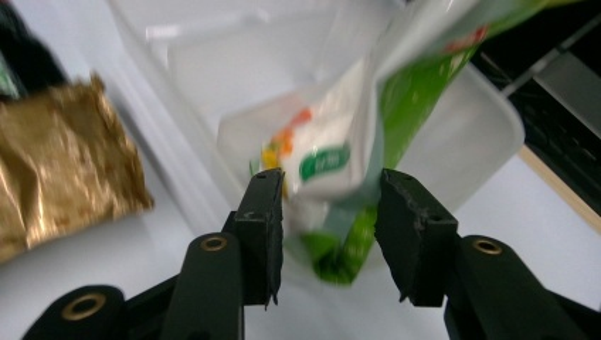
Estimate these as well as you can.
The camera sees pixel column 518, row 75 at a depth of 1338 mm.
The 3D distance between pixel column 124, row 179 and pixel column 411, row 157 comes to 189 mm.
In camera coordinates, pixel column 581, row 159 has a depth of 1540 mm.
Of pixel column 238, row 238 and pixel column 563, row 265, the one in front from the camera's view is pixel column 238, row 238.
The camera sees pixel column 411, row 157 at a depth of 231 mm.
